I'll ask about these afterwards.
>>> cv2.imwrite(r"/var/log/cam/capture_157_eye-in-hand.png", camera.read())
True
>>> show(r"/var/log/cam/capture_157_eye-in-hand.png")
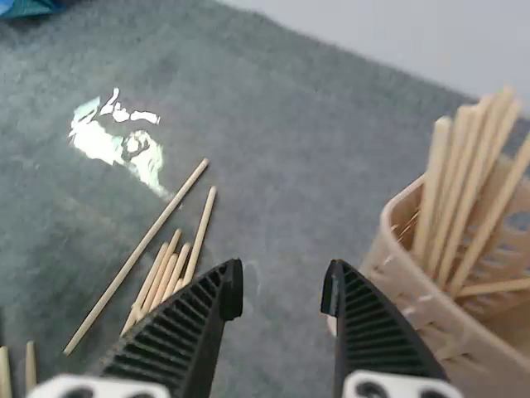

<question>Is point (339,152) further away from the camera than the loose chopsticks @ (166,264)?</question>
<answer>Yes.</answer>
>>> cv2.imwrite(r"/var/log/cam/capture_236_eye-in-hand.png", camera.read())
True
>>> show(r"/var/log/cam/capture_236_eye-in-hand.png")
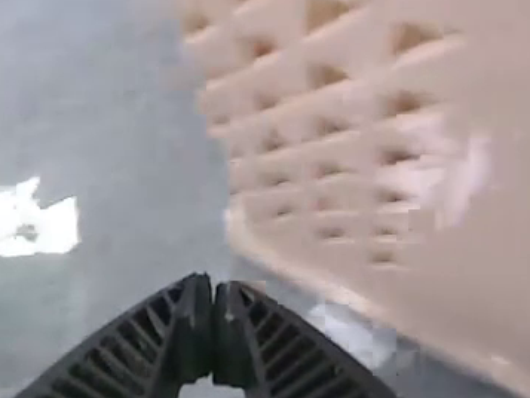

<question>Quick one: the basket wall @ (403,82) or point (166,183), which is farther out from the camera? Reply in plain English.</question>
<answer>That's point (166,183).</answer>
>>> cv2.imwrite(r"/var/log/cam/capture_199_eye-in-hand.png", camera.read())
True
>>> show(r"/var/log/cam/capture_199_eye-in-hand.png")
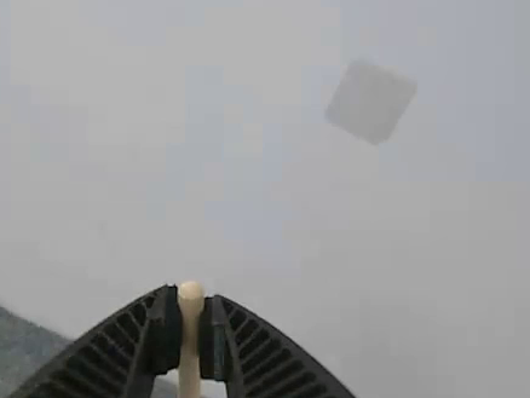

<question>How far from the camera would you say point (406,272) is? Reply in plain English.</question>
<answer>It's roughly 506 mm from the lens.</answer>
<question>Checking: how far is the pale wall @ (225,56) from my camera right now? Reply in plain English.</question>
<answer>Around 472 mm.</answer>
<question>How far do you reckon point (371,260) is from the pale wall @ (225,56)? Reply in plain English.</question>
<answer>They're about 227 mm apart.</answer>
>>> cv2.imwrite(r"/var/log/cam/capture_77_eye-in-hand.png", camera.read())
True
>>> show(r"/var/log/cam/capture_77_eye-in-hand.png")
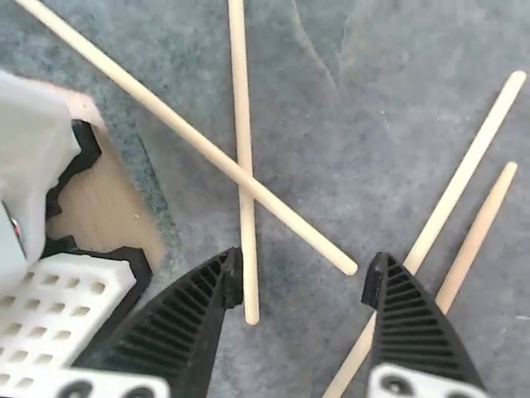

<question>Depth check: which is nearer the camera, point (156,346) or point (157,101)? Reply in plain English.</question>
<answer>Point (156,346) is the nearer one.</answer>
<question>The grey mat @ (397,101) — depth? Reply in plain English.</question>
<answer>Depth: 146 mm.</answer>
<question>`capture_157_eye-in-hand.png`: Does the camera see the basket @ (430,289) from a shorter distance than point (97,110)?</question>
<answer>Yes.</answer>
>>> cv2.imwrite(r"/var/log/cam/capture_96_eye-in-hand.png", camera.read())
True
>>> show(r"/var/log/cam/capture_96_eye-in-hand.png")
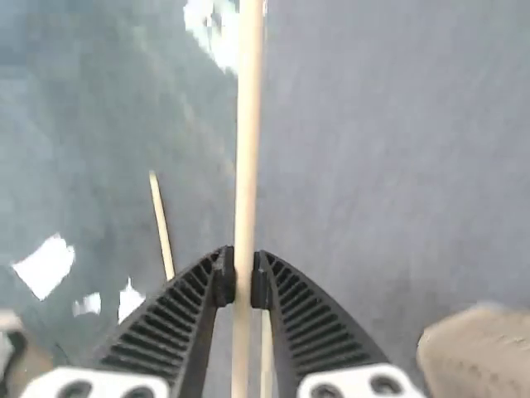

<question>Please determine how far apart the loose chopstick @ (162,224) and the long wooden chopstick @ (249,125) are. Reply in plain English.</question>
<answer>The distance is about 181 mm.</answer>
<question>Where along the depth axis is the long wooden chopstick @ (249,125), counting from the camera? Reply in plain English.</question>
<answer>It's roughly 102 mm from the lens.</answer>
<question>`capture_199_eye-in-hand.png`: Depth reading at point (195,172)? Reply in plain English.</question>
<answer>Approximately 515 mm.</answer>
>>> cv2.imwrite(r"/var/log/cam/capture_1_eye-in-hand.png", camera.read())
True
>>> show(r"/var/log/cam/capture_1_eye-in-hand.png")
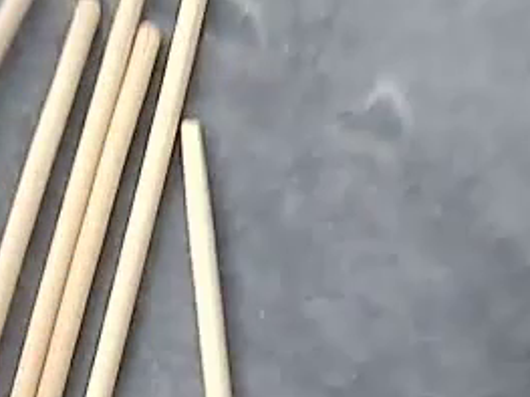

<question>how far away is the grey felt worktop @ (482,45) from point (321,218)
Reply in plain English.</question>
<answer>My estimate is 55 mm.</answer>
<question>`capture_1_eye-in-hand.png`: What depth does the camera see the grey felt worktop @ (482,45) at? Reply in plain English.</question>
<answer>That's 215 mm.</answer>
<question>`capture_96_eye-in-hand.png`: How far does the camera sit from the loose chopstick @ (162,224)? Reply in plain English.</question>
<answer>Its depth is about 264 mm.</answer>
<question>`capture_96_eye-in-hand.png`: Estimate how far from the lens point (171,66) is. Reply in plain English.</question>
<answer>Somewhere near 287 mm.</answer>
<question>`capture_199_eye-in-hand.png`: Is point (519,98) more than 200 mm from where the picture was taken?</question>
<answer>Yes.</answer>
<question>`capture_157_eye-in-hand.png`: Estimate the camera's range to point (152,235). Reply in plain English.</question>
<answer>Close to 303 mm.</answer>
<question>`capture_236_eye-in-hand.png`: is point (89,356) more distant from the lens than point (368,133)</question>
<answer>No.</answer>
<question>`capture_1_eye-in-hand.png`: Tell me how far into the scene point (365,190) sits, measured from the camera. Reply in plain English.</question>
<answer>211 mm or so.</answer>
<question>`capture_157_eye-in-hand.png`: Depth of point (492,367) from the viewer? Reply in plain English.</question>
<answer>I'd estimate 141 mm.</answer>
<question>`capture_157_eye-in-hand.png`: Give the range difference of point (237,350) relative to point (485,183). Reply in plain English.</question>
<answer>84 mm farther.</answer>
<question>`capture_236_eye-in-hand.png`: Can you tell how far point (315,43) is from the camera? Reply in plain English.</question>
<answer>I'd say 119 mm.</answer>
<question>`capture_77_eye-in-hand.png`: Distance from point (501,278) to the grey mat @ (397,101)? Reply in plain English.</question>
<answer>Estimated: 81 mm.</answer>
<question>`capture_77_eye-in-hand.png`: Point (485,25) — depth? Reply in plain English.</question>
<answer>I'd estimate 144 mm.</answer>
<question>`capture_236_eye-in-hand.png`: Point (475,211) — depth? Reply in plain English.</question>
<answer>It's 131 mm away.</answer>
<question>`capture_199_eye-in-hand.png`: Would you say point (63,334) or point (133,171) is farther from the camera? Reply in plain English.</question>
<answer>It would be point (63,334).</answer>
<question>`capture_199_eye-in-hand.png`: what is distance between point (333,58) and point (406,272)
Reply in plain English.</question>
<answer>My estimate is 203 mm.</answer>
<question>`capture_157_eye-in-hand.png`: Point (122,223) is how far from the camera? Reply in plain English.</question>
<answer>309 mm.</answer>
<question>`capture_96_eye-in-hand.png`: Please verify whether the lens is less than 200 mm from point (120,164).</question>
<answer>No.</answer>
